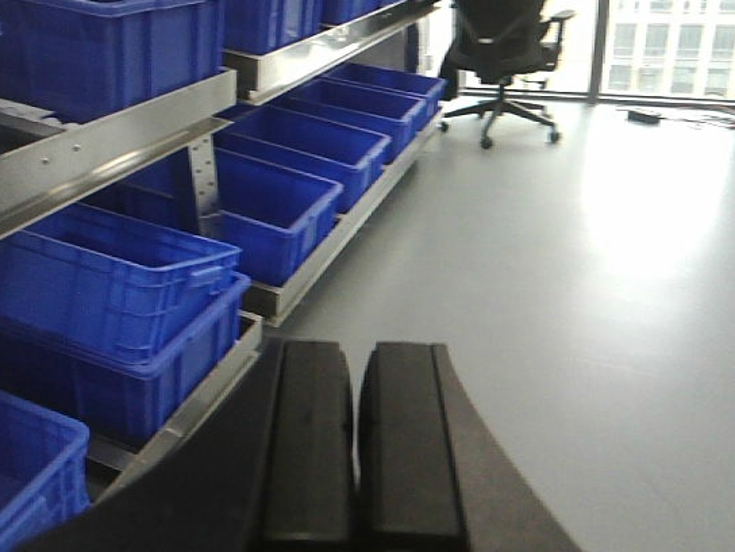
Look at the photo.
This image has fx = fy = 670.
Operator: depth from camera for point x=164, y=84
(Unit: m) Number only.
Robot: 1.01
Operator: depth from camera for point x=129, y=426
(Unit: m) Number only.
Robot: 1.08
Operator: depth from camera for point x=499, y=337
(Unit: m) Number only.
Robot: 2.08
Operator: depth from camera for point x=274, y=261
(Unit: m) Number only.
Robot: 1.66
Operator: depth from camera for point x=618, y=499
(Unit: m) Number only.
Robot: 1.55
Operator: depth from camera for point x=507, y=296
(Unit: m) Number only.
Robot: 2.31
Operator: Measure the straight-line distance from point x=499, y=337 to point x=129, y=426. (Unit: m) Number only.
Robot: 1.27
